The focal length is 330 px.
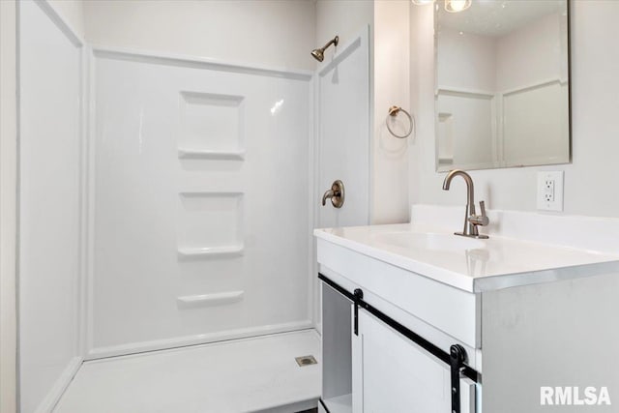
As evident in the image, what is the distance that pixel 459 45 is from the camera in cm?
124

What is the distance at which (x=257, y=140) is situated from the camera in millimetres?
1988

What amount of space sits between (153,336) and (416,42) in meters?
2.00

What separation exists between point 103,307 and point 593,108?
2.17m

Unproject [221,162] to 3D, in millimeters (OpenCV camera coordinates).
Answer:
(-515, -259, 1917)

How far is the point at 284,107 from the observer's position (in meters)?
2.04

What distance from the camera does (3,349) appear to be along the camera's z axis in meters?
1.04

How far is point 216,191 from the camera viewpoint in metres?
1.91

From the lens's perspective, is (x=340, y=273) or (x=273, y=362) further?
(x=273, y=362)

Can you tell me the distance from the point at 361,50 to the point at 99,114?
1.37 metres

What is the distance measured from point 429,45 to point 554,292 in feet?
3.68

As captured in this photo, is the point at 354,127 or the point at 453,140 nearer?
the point at 453,140

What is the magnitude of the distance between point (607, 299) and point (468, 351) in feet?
1.17

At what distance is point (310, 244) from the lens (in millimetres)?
2109

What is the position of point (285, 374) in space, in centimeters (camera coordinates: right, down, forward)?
(-11, 81, 158)

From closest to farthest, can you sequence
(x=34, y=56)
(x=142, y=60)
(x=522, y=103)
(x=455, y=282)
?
(x=455, y=282), (x=522, y=103), (x=34, y=56), (x=142, y=60)

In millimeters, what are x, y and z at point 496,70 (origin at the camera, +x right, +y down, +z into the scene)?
(616, -449, 1084)

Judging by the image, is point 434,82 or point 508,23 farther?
point 434,82

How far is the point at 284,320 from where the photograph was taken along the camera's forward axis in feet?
6.81

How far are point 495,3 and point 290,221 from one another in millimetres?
1447

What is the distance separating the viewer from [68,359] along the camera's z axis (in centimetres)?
155

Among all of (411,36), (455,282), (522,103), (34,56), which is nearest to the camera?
(455,282)

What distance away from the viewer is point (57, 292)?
143 centimetres
